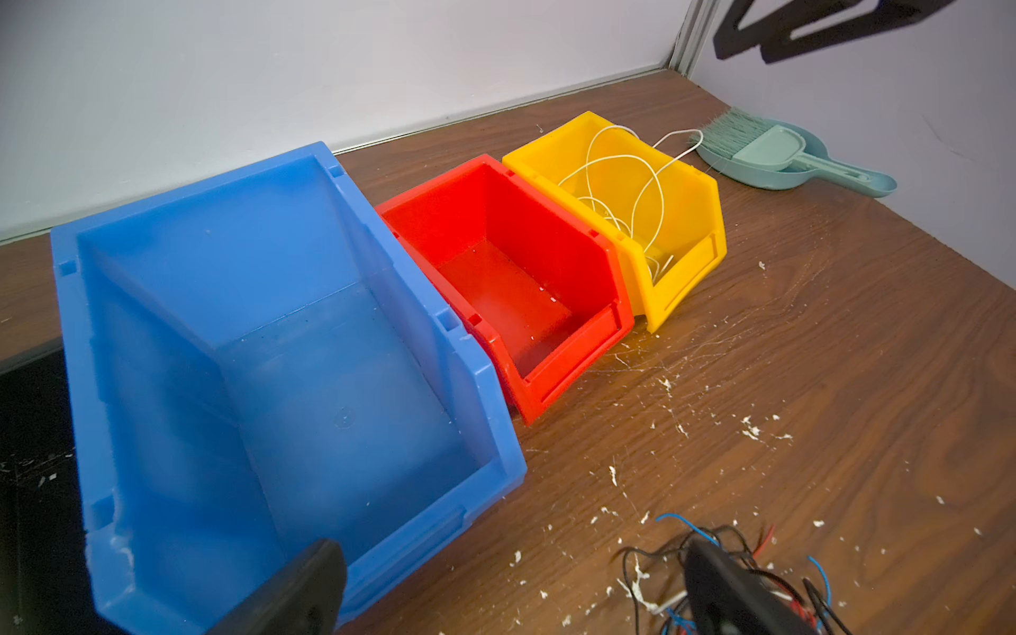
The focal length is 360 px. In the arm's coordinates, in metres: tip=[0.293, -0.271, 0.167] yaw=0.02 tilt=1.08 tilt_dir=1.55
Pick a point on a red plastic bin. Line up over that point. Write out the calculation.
Red plastic bin: pixel (516, 263)
Spot straight below the gripper: (492, 583)
Error right in the picture ≈ 0.018 m
Error up in the picture ≈ 0.248 m
Picture right, in the arm's axes = (cos(yaw), sin(yaw)) = (cos(0.02), sin(0.02)) = (1.000, 0.020)
Picture up, in the arm's axes = (-sin(yaw), cos(yaw)) = (-0.020, 1.000)
Move = error right × picture right + error up × picture up = 0.018 × (1.000, 0.020) + 0.248 × (-0.020, 1.000) = (0.013, 0.248) m
Target = tip + move = (0.293, -0.271) + (0.013, 0.248) = (0.306, -0.023) m
Length of the move = √(0.013² + 0.248²) = 0.248 m
Lined up before moving (within 0.02 m)? 0.248 ≥ 0.02, so no
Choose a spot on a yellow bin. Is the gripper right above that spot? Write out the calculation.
Yellow bin: pixel (686, 241)
Spot straight below the gripper: (492, 583)
Error right in the picture ≈ 0.177 m
Error up in the picture ≈ 0.256 m
Picture right, in the arm's axes = (cos(yaw), sin(yaw)) = (cos(0.02), sin(0.02)) = (1.000, 0.020)
Picture up, in the arm's axes = (-sin(yaw), cos(yaw)) = (-0.020, 1.000)
Move = error right × picture right + error up × picture up = 0.177 × (1.000, 0.020) + 0.256 × (-0.020, 1.000) = (0.172, 0.260) m
Target = tip + move = (0.293, -0.271) + (0.172, 0.260) = (0.465, -0.011) m
Length of the move = √(0.172² + 0.260²) = 0.312 m
Lined up (within 0.02 m)? 0.312 ≥ 0.02, so no
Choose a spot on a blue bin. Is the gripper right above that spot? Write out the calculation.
Blue bin: pixel (287, 400)
Spot straight below the gripper: (492, 583)
Error right in the picture ≈ -0.156 m
Error up in the picture ≈ 0.109 m
Picture right, in the arm's axes = (cos(yaw), sin(yaw)) = (cos(0.02), sin(0.02)) = (1.000, 0.020)
Picture up, in the arm's axes = (-sin(yaw), cos(yaw)) = (-0.020, 1.000)
Move = error right × picture right + error up × picture up = -0.156 × (1.000, 0.020) + 0.109 × (-0.020, 1.000) = (-0.158, 0.106) m
Target = tip + move = (0.293, -0.271) + (-0.158, 0.106) = (0.135, -0.165) m
Length of the move = √((-0.158)² + 0.106²) = 0.190 m
Lined up (within 0.02 m)? 0.190 ≥ 0.02, so no
